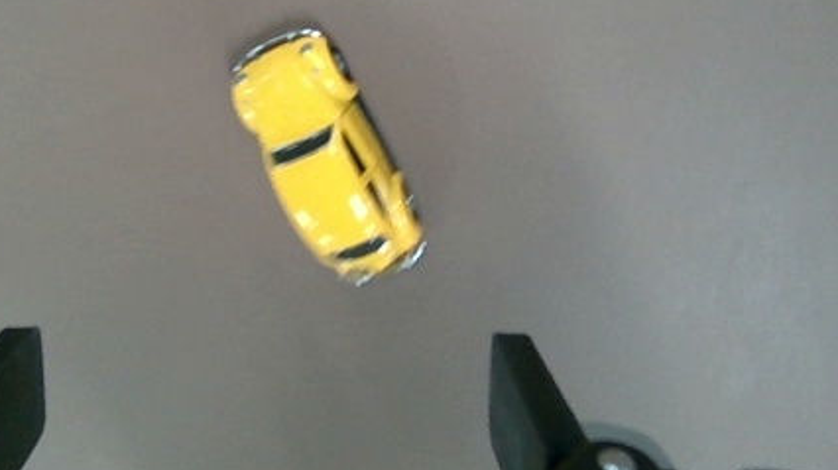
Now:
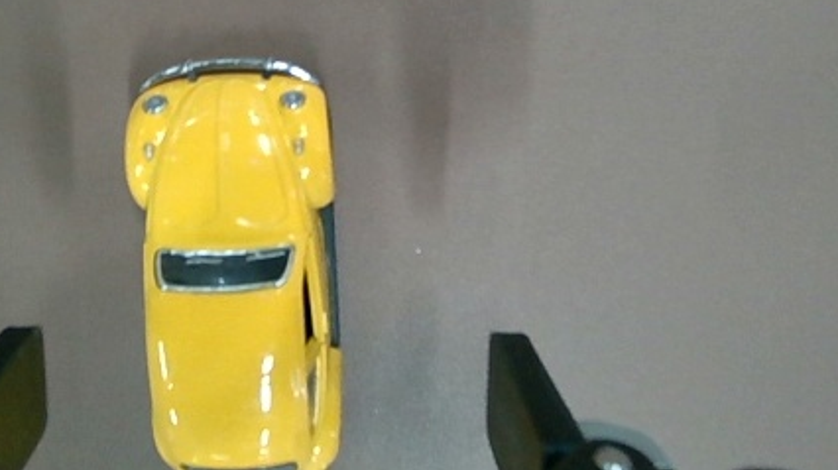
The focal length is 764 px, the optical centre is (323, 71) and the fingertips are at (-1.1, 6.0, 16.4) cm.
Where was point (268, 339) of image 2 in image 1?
[336, 177]
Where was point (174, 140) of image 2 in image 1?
[257, 92]
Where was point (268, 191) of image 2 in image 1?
[310, 101]
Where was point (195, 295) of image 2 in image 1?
[292, 166]
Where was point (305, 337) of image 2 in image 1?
[358, 170]
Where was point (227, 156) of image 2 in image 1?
[284, 91]
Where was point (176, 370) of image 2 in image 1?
[300, 207]
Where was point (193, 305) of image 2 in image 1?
[293, 171]
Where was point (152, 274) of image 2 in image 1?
[270, 164]
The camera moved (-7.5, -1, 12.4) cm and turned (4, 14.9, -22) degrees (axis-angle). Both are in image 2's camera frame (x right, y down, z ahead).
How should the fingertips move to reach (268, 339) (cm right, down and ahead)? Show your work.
In image 1: (336, 177)
Lens distortion: small
Corrected for the turn = (336, 177) rotated by (-4, -14.9, 22) degrees = (83, 194)
Shift in x = 83 - 268 = -185 px
Pixels from centre = 83 - 323 = -240 px
Depth = (focal length · move right - pixels from centre · move ahead) / shift = (764 · (-7.5) - (-240) · 12.4) / (-185) = (-5730 - (-2976)) / (-185) = -2754 / (-185) = 14.9 cm
Right of the camera = (x - centre x) · depth / focal length = (268 - 323) · 14.9 / 764 = -1.1 cm
Down from the camera = (y - centre y) · depth / focal length = (339 - 71) · 14.9 / 764 = 5.2 cm
From the fingertips = (right, down, depth) - fingertips = (-1.1, 5.2, 14.9) - (-1.1, 6.0, 16.4) = (0.0, -0.8, -1.5) cm
Is that point where the fingertips would close? yes
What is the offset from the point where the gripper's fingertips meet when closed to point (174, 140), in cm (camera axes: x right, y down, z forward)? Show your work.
In image 1: (257, 92)
Lens distortion: small
Corrected for the turn = (257, 92) rotated by (-4, -14.9, 22) degrees = (38, 80)
Shift in x = 38 - 174 = -136 px
Pixels from centre = 38 - 323 = -285 px
Depth = (focal length · move right - pixels from centre · move ahead) / shift = (764 · (-7.5) - (-285) · 12.4) / (-136) = (-5730 - (-3534)) / (-136) = -2196 / (-136) = 16.1 cm
Right of the camera = (x - centre x) · depth / focal length = (174 - 323) · 16.1 / 764 = -3.1 cm
Down from the camera = (y - centre y) · depth / focal length = (140 - 71) · 16.1 / 764 = 1.5 cm
From the fingertips = (right, down, depth) - fingertips = (-3.1, 1.5, 16.1) - (-1.1, 6.0, 16.4) = (-2.0, -4.5, -0.3) cm
Is that point where the fingertips would close? no
